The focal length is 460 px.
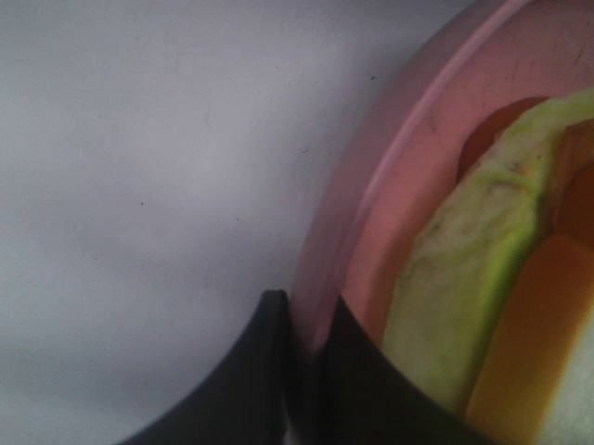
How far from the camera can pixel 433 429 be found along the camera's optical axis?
0.063m

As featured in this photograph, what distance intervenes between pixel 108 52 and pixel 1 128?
46 mm

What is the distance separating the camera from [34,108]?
16.7cm

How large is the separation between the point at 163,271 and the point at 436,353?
125mm

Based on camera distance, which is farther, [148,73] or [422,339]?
[148,73]

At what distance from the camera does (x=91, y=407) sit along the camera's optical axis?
8.16 inches

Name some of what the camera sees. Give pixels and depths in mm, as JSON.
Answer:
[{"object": "sandwich", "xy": [455, 306], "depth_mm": 120}]

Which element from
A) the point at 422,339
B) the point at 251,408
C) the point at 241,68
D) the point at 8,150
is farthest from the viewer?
the point at 241,68

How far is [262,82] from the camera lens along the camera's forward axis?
0.196 metres

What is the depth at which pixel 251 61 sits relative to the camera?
0.192m

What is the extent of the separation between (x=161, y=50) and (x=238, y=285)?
0.108m

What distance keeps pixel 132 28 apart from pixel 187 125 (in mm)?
40

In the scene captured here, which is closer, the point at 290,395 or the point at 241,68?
the point at 290,395

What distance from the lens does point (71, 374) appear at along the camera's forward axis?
19.9 centimetres

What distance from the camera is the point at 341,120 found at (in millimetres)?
216

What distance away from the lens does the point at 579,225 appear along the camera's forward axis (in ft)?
0.381

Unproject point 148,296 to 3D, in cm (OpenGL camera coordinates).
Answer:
(-6.5, -4.0, -20.3)

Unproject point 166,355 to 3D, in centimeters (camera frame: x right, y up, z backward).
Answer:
(-6.0, -7.0, -21.5)
